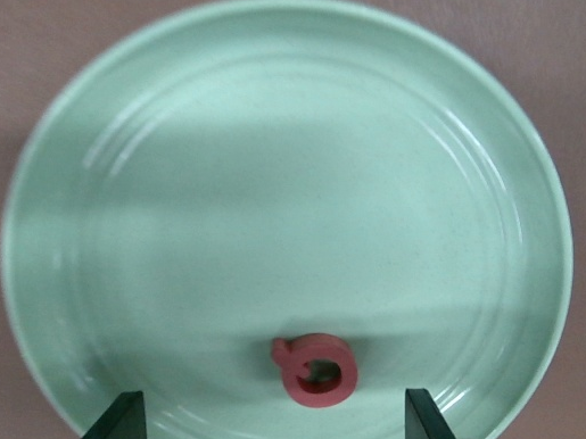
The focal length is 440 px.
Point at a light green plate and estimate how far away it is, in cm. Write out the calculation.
Location: (270, 167)
Endpoints: (2, 252), (570, 252)
Apparent size = 570 - 2 = 568 px
True size ≈ 19.1 cm
Depth = focal length * true size / apparent size = 440 * 19.1 / 568 = 14.8 cm
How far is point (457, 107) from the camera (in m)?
0.145
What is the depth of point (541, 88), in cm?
15.6
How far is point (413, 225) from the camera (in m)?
0.167
